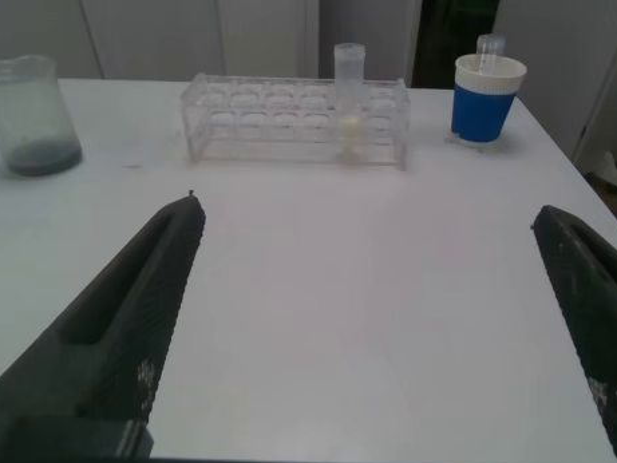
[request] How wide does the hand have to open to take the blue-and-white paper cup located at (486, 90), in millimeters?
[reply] About 64 mm.
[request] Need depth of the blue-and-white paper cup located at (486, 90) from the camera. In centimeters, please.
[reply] About 47.7 cm.
